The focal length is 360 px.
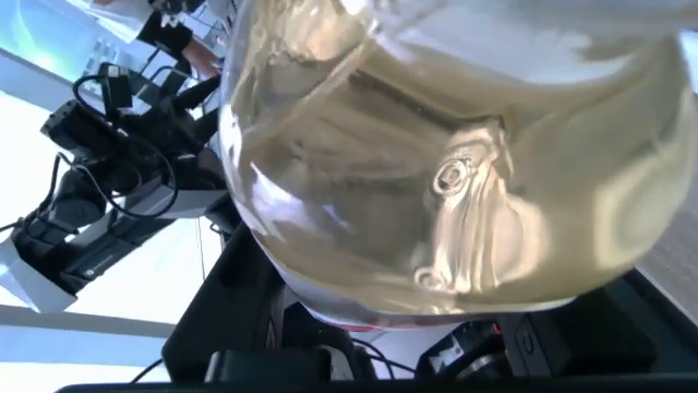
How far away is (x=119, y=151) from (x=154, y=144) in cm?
4.3

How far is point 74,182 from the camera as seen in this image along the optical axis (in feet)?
1.529

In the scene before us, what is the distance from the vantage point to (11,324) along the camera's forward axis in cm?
147.4

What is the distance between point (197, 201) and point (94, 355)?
1.809 m

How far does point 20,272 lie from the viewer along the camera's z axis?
1.655ft

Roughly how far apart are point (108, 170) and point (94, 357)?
180.7 cm

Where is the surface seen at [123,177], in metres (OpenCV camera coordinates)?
(-0.304, -0.020, 0.470)

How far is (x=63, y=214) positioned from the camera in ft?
1.553

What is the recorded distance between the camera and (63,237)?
0.505 m

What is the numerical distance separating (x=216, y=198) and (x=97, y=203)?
158mm

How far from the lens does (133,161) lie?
0.468 metres

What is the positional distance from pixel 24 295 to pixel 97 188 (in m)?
0.233

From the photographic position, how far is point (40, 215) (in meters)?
0.476

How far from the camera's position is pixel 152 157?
1.554ft

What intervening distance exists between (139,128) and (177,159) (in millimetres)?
61

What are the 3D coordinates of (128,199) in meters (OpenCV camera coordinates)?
(-0.308, 0.009, 0.485)

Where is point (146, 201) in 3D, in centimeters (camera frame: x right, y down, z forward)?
(-28.3, 1.2, 48.8)

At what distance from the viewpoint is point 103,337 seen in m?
1.719
